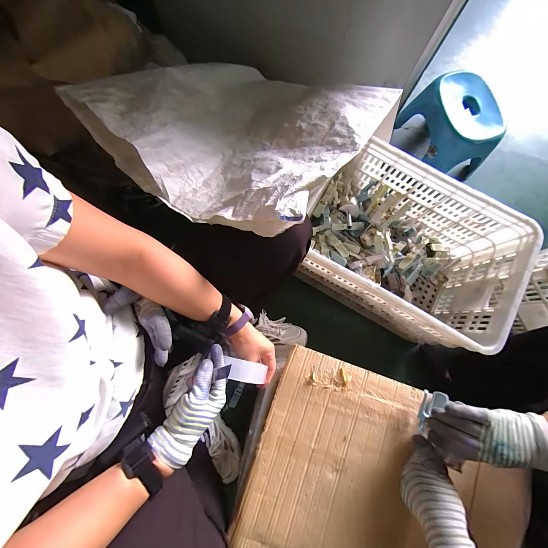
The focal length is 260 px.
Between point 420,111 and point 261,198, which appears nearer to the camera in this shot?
point 261,198

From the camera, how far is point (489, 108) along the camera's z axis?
78.2 centimetres

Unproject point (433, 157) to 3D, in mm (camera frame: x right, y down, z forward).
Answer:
(519, -380, 837)

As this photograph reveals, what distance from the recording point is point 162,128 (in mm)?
473

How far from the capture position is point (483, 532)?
20.06 inches

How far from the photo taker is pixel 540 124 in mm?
1028

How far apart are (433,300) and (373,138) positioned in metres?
0.545

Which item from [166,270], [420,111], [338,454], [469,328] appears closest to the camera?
[166,270]

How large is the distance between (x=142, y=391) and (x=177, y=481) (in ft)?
0.622

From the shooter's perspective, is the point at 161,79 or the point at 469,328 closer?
the point at 161,79

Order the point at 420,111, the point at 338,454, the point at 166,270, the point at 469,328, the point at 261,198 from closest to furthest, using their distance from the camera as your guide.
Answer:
the point at 166,270
the point at 261,198
the point at 338,454
the point at 469,328
the point at 420,111

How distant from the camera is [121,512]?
312 millimetres

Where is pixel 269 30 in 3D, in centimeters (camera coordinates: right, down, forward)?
(-1.1, -66.4, 70.0)

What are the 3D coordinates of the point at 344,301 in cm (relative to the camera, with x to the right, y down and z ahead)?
(22.7, 8.9, 82.4)

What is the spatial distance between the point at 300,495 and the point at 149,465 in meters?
0.294

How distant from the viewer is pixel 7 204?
0.195 metres

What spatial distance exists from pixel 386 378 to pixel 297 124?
573 mm

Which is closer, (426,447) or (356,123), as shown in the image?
(426,447)

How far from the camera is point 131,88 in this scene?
1.587ft

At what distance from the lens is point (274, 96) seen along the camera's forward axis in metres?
0.621

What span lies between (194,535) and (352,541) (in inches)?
11.45

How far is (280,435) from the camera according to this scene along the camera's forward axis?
49.3 cm

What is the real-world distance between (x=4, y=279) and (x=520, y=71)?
5.562 ft
